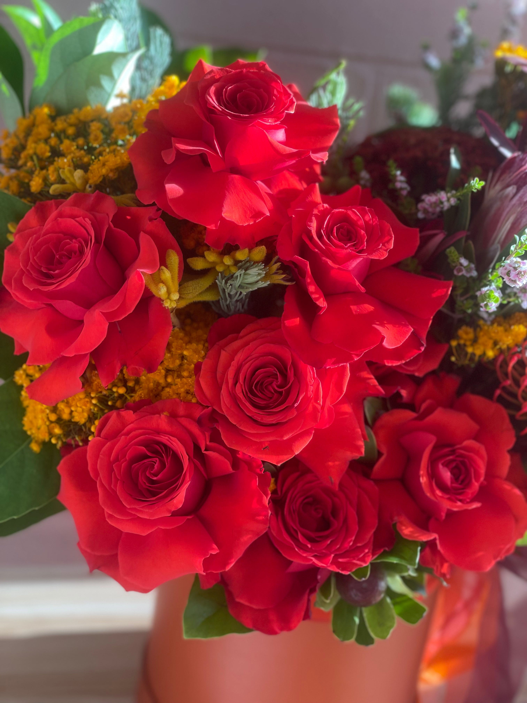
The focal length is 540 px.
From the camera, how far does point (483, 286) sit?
44 cm

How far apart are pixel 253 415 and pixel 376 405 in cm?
15

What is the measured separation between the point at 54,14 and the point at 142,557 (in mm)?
604

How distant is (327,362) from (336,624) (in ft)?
0.80

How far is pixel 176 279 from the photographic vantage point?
1.18 ft

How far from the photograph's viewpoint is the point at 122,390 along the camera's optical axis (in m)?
0.41

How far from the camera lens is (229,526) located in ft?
1.27

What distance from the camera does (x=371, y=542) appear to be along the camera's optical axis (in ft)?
1.39

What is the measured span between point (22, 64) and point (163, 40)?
0.16 m

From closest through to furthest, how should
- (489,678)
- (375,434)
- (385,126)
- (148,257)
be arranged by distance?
(148,257)
(375,434)
(489,678)
(385,126)

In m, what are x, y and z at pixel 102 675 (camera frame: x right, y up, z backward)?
(-0.23, -0.47, -0.77)

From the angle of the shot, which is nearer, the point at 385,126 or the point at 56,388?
the point at 56,388

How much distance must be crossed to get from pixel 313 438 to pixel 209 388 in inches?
3.5

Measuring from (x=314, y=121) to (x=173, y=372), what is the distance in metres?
0.22

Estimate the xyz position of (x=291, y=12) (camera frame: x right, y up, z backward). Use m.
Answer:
(0.04, 0.50, -0.80)

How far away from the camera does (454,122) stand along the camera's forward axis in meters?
0.74

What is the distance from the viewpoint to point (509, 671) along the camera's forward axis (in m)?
0.75

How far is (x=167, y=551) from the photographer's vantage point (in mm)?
375

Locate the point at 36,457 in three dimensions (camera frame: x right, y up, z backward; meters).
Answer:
(-0.20, -0.10, -0.48)

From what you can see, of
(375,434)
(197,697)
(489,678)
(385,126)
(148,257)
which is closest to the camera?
(148,257)

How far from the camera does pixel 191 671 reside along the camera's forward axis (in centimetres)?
56

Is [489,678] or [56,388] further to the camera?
[489,678]

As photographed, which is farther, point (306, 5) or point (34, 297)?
point (306, 5)
